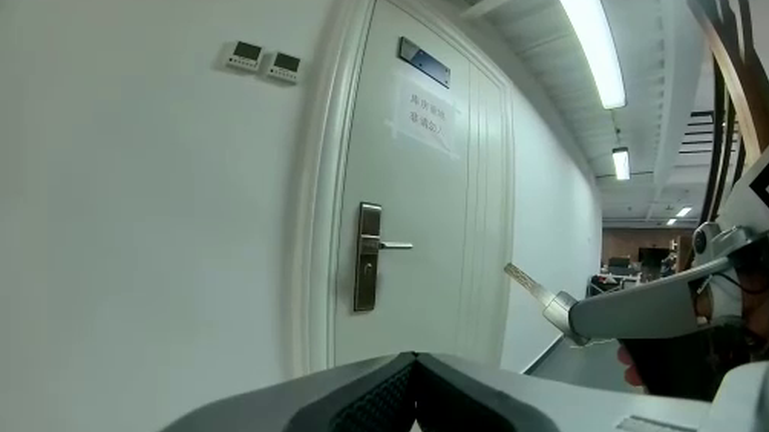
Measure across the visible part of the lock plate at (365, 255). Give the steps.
Actual span ≈ 33.1 cm
Edge pixels: (364, 312), (370, 203)
Apparent span = sqrt((370 - 364)^2 + (312 - 203)^2) = 109 px
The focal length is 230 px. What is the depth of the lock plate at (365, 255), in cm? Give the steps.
Distance from the camera = focal length * actual span / apparent span = 230 * 33.1 / 109 = 69.8 cm
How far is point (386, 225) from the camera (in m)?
0.729
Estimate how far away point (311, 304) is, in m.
0.560
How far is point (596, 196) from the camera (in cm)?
335.5
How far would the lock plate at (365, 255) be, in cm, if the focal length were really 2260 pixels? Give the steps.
Distance from the camera = focal length * actual span / apparent span = 2260 * 33.1 / 109 = 686.3 cm
